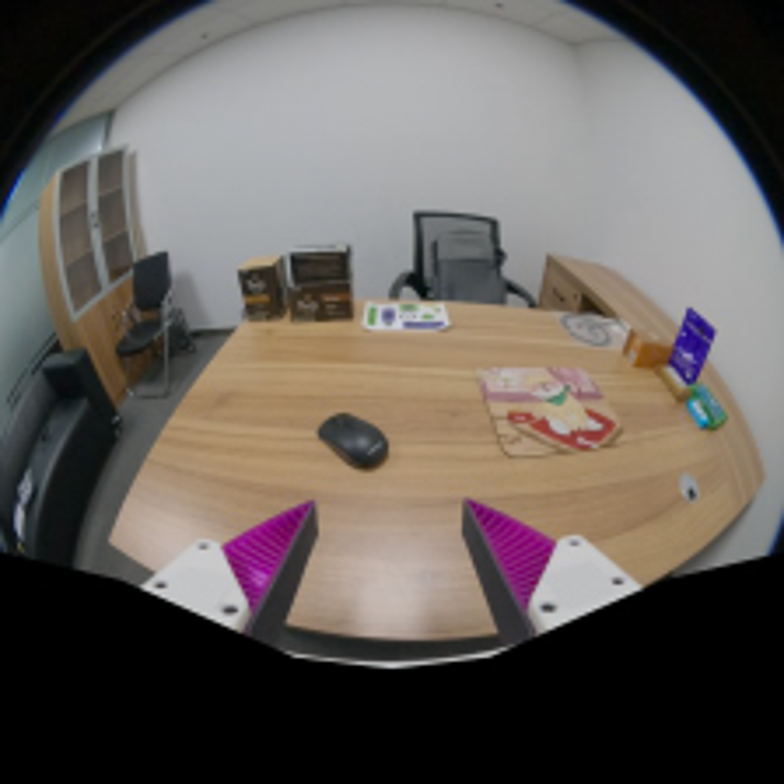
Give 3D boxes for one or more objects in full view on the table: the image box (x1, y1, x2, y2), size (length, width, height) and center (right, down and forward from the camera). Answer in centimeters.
black computer mouse: [318, 413, 388, 469]; [10.0, 5.5, 2.9]; [-5.3, 6.6, 41.2] cm

